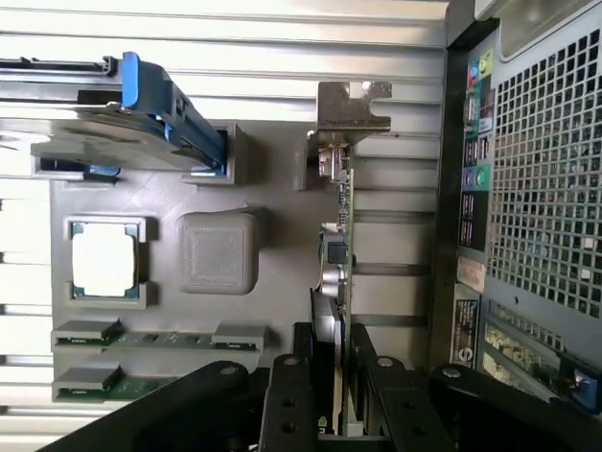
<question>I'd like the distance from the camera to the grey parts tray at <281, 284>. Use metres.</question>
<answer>roughly 0.28 m</answer>
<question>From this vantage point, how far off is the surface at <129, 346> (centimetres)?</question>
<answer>roughly 26 cm</answer>
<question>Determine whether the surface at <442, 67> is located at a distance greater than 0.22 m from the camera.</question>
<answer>yes</answer>
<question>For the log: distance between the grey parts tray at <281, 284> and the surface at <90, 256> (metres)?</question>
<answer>roughly 0.13 m</answer>
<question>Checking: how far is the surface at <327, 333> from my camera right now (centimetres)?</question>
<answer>roughly 14 cm</answer>
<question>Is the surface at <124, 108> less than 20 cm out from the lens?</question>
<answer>yes</answer>
